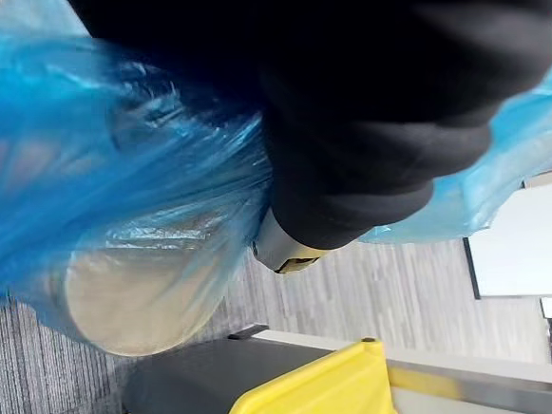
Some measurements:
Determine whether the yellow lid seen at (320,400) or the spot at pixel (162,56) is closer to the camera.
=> That's the spot at pixel (162,56).
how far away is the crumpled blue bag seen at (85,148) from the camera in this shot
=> Maybe 8.0 centimeters.
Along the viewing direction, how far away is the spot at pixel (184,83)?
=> The spot at pixel (184,83) sits about 7.7 centimeters away.
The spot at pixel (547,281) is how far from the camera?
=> Around 194.2 centimeters.
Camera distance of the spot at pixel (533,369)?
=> It's about 38.2 centimeters away.
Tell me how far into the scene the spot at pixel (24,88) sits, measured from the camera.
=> 7.4 centimeters, roughly.
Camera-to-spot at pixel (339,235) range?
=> Estimated at 8.3 centimeters.
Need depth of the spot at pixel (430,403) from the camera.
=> It's about 41.8 centimeters away.
